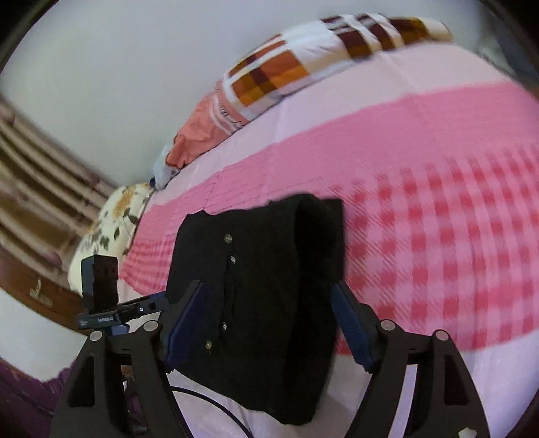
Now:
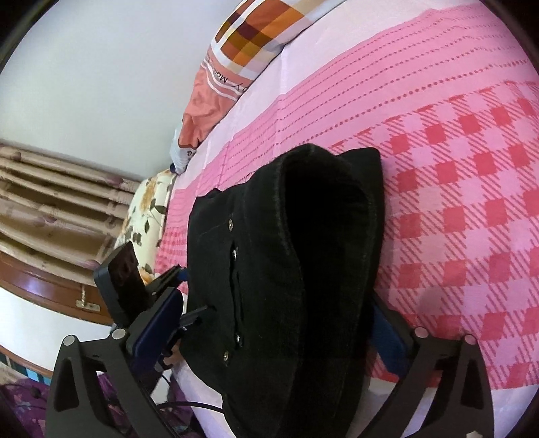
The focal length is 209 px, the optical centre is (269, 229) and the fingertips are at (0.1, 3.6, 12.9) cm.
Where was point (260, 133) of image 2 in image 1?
[251, 171]
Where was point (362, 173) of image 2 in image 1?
[335, 215]
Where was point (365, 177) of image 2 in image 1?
[336, 219]
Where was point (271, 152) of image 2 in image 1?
[259, 190]
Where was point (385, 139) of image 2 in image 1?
[350, 193]
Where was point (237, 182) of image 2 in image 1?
[224, 209]
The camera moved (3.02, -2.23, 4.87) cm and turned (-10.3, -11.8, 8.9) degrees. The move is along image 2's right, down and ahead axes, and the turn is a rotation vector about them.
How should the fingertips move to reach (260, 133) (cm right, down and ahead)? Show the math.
In image 1: (251, 171)
Lens distortion: small
With the camera's turn undone = (251, 171) rotated by (10.3, 11.8, -8.9) degrees = (282, 128)
Shift in x = 282 - 260 = 22 px
Pixels from centre = 282 - 269 = 13 px
Depth = (focal length * move right - pixels from centre * move ahead) / shift = (209 * 3.02 - 13 * 4.87) / 22 = (631.18 - 63.31) / 22 = 567.87 / 22 = 25.8 cm
Right of the camera ~ -1.1 cm
Down from the camera ~ -12.9 cm
From the fingertips = (right, down, depth) - fingertips = (-1.1, -12.9, 25.8) - (0.1, 3.6, 12.9) = (-1.2, -16.5, 12.9) cm
Between the fingers? no
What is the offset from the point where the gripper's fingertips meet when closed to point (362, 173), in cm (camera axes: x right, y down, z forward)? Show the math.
In image 1: (335, 215)
Lens distortion: too large to triangulate
Depth by eye ~ 11.3 cm
Right of the camera ~ 5.6 cm
Down from the camera ~ -3.4 cm
From the fingertips = (right, down, depth) - fingertips = (5.6, -3.4, 11.3) - (0.1, 3.6, 12.9) = (5.5, -7.0, -1.6) cm
Between the fingers? no
